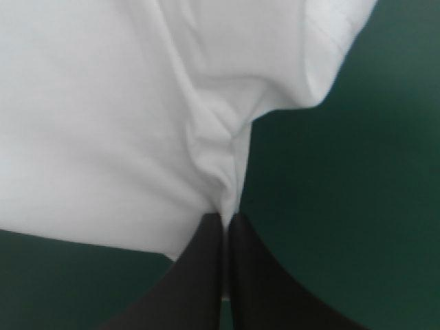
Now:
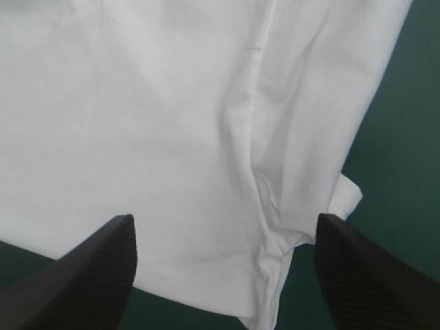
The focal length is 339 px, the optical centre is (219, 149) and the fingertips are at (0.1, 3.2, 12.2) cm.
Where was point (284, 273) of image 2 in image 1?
[242, 170]
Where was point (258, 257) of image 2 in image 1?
[190, 150]
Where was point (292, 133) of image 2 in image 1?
out of view
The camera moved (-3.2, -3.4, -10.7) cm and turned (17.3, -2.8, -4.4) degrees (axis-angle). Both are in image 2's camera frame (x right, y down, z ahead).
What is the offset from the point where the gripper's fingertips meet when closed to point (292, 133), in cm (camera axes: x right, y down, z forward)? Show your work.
Match in image 1: out of view, so can't triangulate
Depth by eye ≈ 18.2 cm
Right of the camera = (x − centre x) × depth / focal length = (292 − 219) × 18.2 / 339 = 3.9 cm
Down from the camera = (y − centre y) × depth / focal length = (133 − 149) × 18.2 / 339 = -0.9 cm
Offset = (right, down, depth) − fingertips = (3.9, -0.9, 18.2) − (0.1, 3.2, 12.2) = (3.8, -4.1, 6.0) cm
Between the fingers? no
